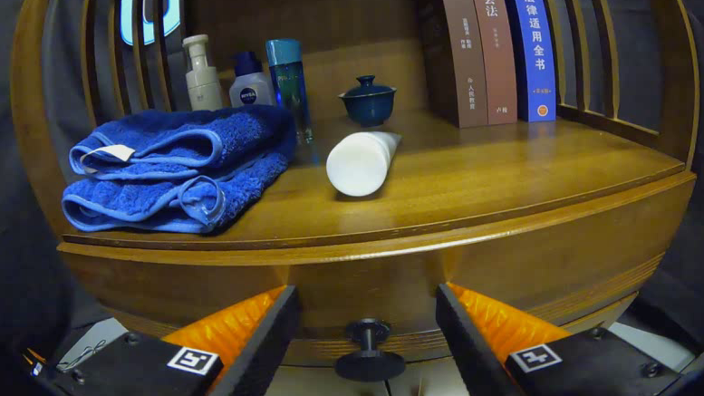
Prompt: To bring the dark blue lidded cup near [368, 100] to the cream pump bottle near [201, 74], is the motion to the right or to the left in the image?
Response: left

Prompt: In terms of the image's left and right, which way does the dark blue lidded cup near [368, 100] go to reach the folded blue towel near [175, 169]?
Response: left

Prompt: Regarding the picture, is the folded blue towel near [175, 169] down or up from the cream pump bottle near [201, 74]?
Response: down

